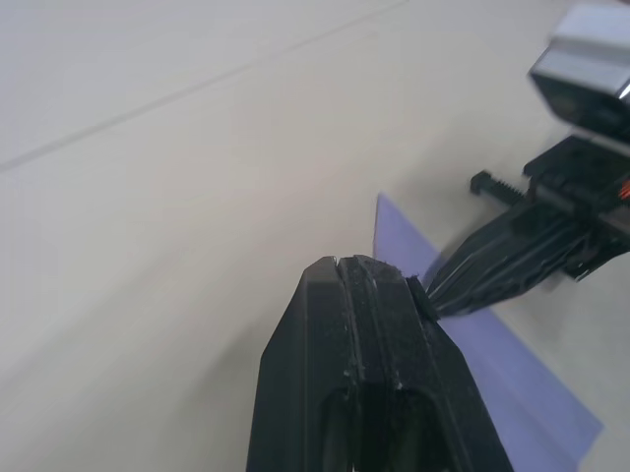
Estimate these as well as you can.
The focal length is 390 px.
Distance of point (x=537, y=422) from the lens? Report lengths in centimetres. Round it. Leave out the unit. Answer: 15
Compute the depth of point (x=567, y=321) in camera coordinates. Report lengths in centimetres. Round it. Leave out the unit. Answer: 18
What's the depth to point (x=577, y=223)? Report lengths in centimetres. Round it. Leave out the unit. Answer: 16
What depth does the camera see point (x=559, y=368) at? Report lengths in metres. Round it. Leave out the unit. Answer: 0.16
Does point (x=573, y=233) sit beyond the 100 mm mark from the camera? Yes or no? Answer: yes
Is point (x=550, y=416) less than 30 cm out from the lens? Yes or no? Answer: yes
